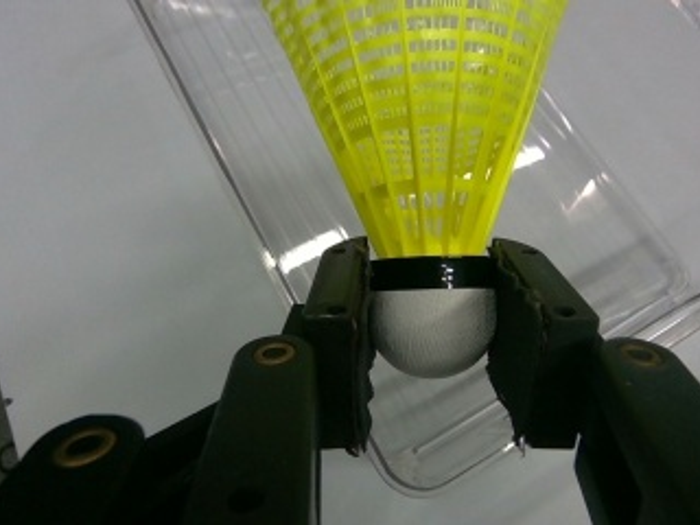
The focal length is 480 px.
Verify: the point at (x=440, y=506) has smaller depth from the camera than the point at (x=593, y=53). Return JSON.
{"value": true}

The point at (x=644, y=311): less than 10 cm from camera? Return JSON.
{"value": false}

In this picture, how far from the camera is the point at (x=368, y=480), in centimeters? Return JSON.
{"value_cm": 17.4}

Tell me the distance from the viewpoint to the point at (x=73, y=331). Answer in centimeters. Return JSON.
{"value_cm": 19.6}

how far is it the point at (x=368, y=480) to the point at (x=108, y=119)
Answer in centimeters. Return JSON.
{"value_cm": 19.5}

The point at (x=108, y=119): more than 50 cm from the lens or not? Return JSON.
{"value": false}

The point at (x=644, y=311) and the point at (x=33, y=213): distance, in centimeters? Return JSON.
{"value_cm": 26.3}

